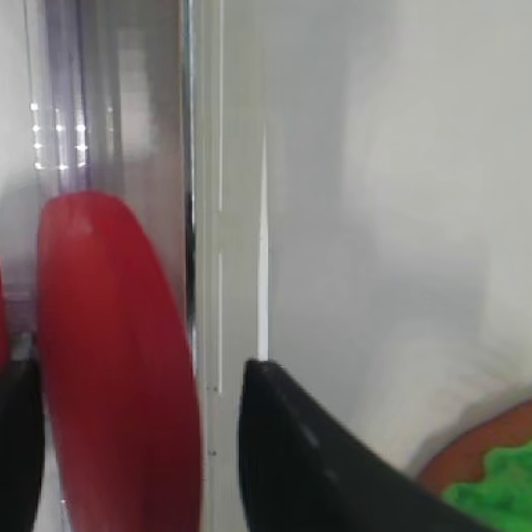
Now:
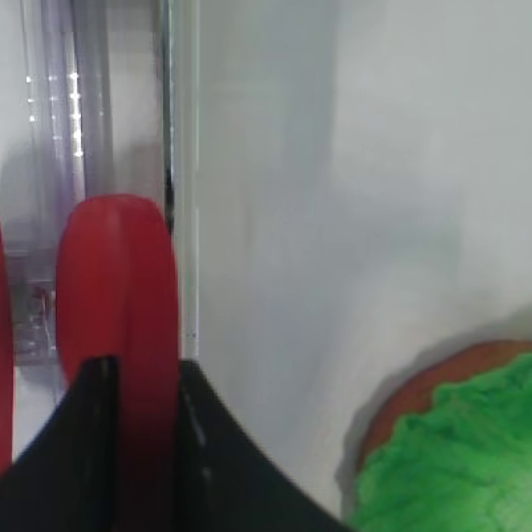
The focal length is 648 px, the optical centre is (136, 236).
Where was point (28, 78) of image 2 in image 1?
[33, 106]
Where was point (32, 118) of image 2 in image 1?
[37, 146]
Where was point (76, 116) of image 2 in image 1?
[82, 145]
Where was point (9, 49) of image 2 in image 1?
[11, 74]
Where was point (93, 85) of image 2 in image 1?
[102, 113]
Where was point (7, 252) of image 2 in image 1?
[6, 296]
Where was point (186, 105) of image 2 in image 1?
[206, 135]
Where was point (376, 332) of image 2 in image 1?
[417, 388]
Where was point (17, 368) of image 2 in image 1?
hidden
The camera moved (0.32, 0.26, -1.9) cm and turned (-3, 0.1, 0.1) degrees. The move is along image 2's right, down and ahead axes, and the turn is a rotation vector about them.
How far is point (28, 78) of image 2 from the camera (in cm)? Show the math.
Same point in image 1: (33, 106)
Lens distortion: small
With the camera's turn undone = (33, 106) rotated by (3, -0.1, -0.1) degrees = (30, 70)
Shift in y = 70 - 78 = -8 px, too small to triangulate
Estimated depth ~ 17.9 cm
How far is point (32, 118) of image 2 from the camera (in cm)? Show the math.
Same point in image 1: (37, 146)
Lens distortion: small
With the camera's turn undone = (37, 146) rotated by (3, -0.1, -0.1) degrees = (35, 111)
Shift in y = 111 - 118 = -7 px, too small to triangulate
Estimated depth ~ 18.2 cm
